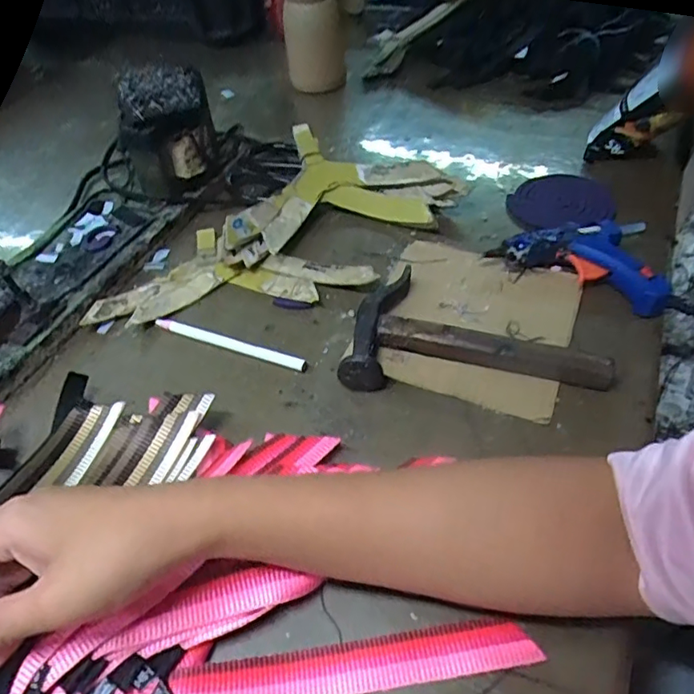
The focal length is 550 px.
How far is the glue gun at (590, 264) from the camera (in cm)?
46.5
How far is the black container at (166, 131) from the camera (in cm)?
53.9
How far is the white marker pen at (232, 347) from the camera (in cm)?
44.0
